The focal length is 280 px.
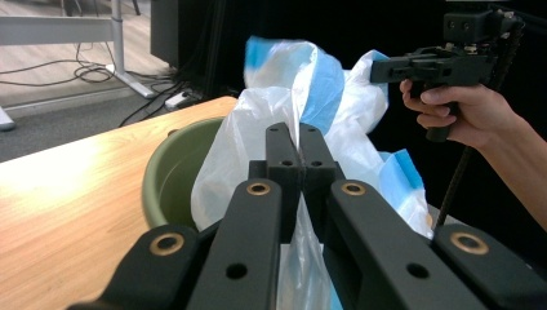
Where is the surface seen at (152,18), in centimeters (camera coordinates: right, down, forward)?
(-84.2, -95.2, 194.5)

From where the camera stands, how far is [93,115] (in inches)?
61.43

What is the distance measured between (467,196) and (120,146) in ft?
4.89

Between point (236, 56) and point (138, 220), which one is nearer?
point (138, 220)

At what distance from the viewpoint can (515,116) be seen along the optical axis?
310 millimetres

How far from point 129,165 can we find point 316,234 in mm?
476

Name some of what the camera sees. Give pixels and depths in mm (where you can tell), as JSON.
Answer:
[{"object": "bin", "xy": [174, 175], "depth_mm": 268}, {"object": "bag", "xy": [336, 97]}]

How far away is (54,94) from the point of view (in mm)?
1608

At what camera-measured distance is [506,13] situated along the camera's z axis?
0.874 ft

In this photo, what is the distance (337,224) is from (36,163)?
53.6 cm

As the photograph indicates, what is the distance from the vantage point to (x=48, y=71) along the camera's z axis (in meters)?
1.78

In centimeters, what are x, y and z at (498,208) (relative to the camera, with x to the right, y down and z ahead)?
(103.6, 24.7, 127.6)

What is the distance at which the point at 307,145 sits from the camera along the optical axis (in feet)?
0.33

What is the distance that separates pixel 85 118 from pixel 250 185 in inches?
70.11

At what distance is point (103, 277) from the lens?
1.085 ft

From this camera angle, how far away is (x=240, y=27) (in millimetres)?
1547

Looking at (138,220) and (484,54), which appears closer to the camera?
(484,54)

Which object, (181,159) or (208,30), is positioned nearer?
(181,159)
